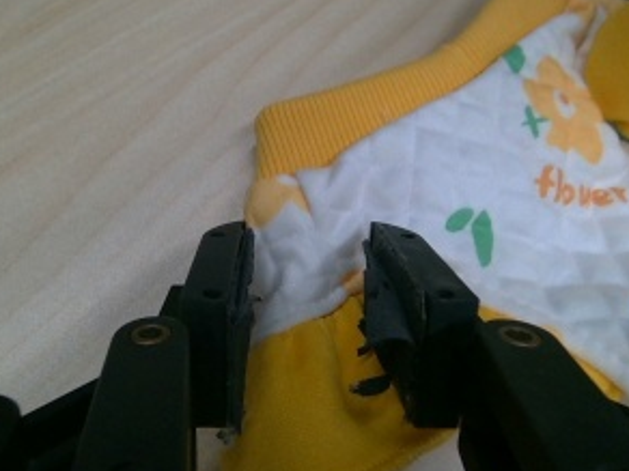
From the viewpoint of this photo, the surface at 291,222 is 0.10 meters away.
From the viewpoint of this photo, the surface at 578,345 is 0.10 meters away.
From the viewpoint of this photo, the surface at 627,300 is 0.10 meters away.
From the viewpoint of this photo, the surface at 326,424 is 0.08 meters away.
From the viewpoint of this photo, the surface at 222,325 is 0.07 meters away.
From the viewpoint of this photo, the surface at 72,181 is 0.12 meters away.
